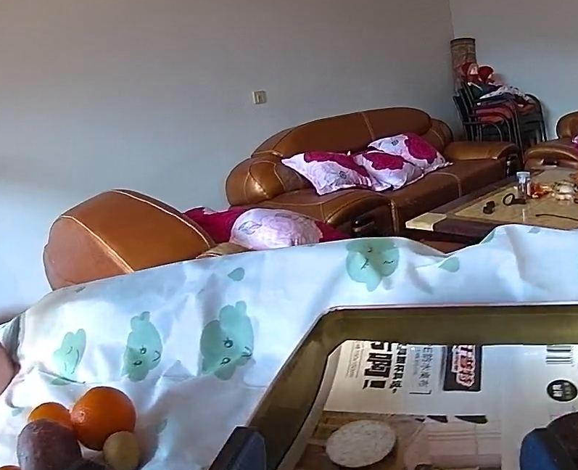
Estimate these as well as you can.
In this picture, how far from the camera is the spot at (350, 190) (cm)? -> Close to 239.2 centimeters.
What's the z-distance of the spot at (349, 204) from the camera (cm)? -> Roughly 220.9 centimeters.
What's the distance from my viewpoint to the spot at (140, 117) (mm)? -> Its depth is about 2469 millimeters.
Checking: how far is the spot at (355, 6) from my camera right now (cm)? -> The depth is 339.0 centimeters.
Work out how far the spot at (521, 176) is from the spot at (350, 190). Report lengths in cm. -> Close to 92.7 centimeters.
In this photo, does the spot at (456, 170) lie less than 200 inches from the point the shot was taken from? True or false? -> True.
